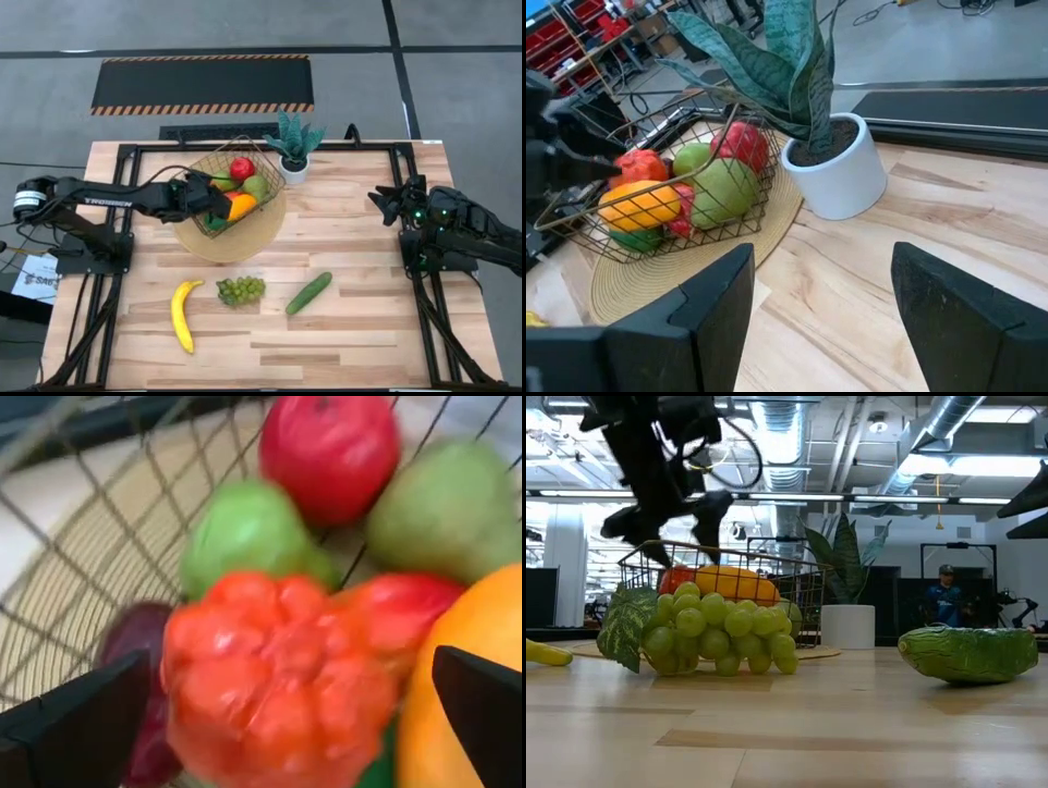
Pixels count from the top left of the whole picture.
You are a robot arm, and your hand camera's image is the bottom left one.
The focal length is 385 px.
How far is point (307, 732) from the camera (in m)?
0.110
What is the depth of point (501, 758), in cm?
8.1
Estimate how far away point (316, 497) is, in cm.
20.7
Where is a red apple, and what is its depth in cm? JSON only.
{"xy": [330, 435], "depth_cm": 19.9}
